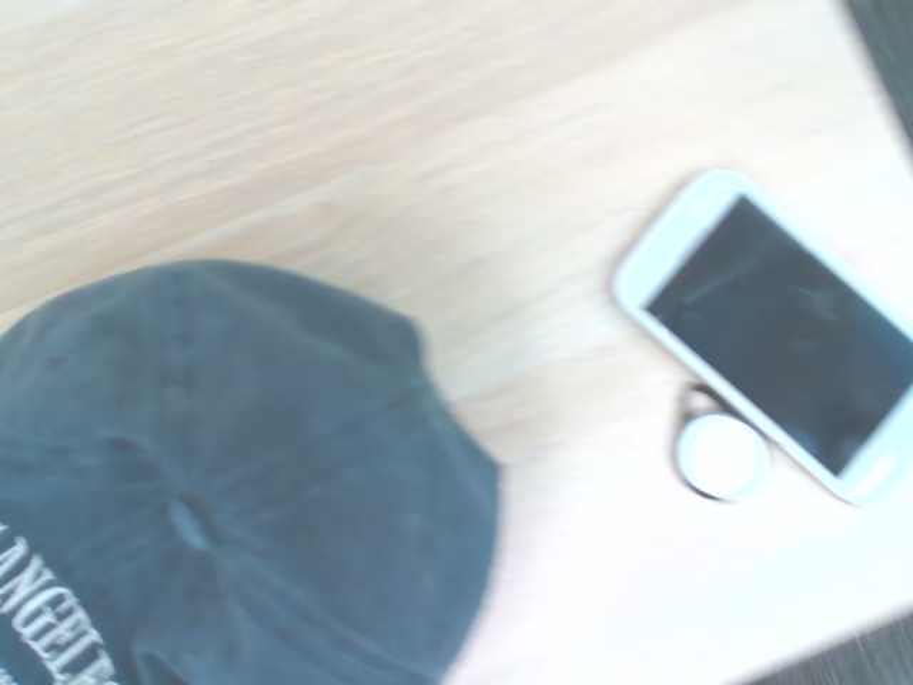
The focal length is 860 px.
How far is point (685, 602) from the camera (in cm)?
34.0
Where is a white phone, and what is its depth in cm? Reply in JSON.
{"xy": [768, 317], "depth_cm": 33.5}
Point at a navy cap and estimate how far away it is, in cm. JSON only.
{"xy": [248, 498], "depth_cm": 26.8}
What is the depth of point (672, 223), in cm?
33.5
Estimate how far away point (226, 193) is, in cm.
34.3
